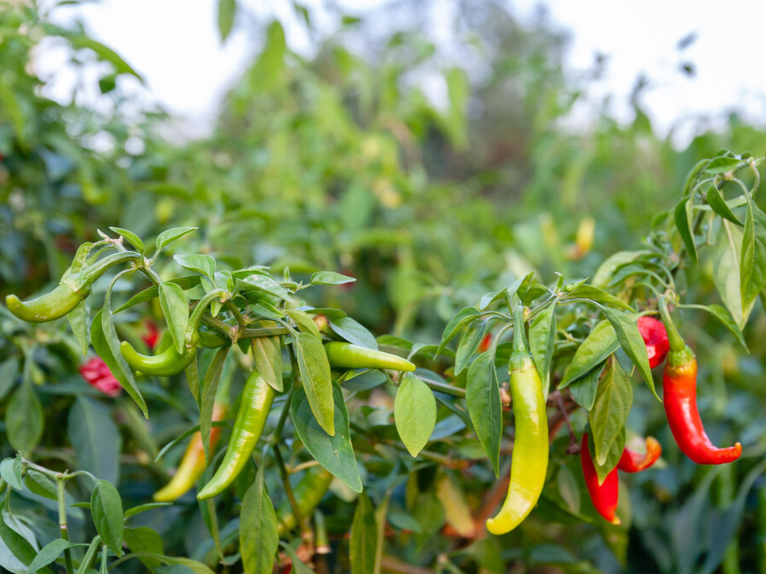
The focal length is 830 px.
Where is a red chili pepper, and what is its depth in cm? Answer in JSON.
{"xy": [687, 403], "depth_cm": 46.5}
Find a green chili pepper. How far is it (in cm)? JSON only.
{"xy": [523, 436], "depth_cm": 42.3}
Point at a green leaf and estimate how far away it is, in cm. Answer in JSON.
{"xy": [362, 559], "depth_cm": 51.7}
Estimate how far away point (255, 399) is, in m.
0.431
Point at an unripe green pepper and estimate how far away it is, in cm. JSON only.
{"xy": [66, 289], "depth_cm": 38.9}
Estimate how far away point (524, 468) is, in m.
0.429
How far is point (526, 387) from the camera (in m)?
0.421
